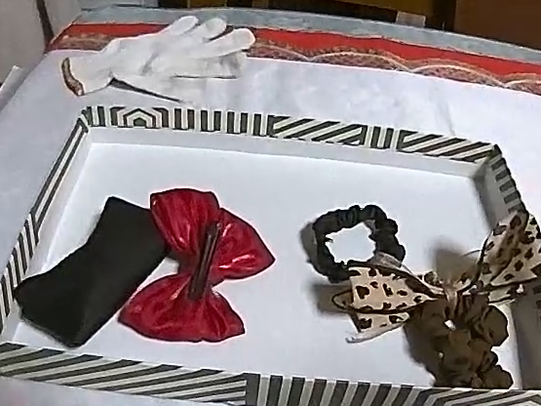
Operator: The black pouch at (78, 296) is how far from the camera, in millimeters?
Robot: about 335 mm
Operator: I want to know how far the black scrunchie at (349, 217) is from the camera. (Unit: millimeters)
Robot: about 416 mm
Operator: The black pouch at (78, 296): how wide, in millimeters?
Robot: about 43 mm
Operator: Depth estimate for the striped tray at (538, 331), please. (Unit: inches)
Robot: about 13.5 in
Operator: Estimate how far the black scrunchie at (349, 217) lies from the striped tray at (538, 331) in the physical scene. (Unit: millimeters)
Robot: about 152 mm
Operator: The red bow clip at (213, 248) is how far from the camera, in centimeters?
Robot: about 36.7 cm
